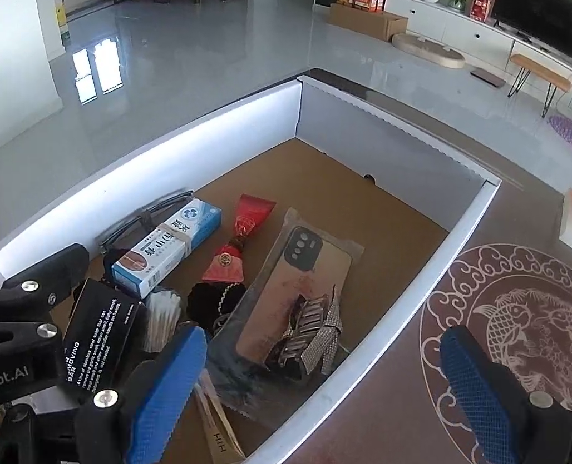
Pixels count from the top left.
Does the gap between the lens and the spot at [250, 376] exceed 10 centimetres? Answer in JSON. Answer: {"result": true}
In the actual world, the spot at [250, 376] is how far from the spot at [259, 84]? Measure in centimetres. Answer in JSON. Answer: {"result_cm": 184.8}
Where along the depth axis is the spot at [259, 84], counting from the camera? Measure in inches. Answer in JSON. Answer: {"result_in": 72.2}
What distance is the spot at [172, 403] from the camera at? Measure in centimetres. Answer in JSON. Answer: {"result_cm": 8.4}
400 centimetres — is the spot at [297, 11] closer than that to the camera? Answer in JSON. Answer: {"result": true}
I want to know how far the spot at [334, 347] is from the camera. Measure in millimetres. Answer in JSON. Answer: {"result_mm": 243}
